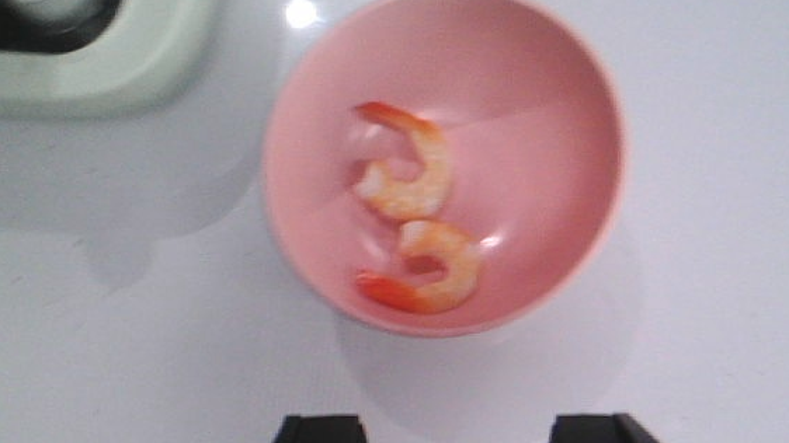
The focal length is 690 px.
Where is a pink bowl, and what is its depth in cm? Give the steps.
Pixel: (476, 59)
Edges: (322, 294), (562, 27)
Apparent span = sqrt((562 - 322)**2 + (294 - 27)**2) = 359 px
Physical span ~ 13.7 cm
Depth = focal length * physical span / apparent span = 690 * 13.7 / 359 = 26.3 cm
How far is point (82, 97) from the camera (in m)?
0.269
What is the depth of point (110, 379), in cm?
30.7
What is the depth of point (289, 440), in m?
0.114
